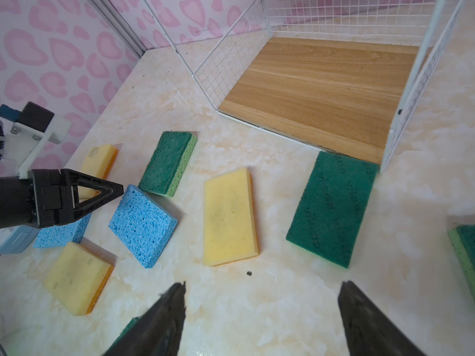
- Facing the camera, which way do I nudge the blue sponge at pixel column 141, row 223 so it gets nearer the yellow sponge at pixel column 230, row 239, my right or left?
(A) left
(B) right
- A
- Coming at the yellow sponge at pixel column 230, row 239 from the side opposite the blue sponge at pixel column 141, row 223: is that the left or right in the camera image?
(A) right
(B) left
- A
